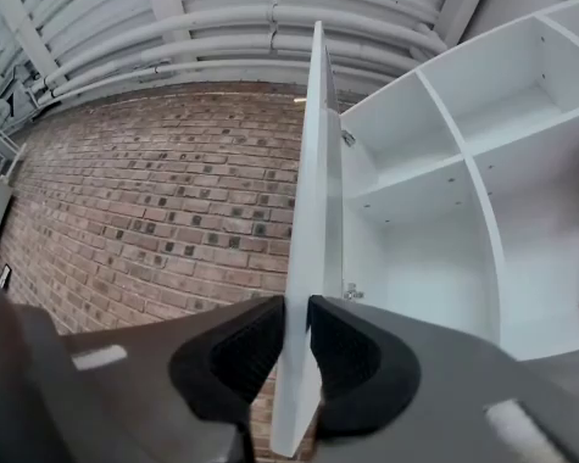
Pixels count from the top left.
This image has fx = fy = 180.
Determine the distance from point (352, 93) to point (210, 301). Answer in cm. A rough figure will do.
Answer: ~136 centimetres.
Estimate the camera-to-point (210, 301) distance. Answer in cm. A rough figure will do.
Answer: ~60 centimetres.
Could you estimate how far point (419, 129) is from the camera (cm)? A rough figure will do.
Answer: ~48 centimetres.
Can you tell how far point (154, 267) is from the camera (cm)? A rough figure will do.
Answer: ~62 centimetres.
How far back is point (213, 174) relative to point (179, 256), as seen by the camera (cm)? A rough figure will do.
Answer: ~10 centimetres.
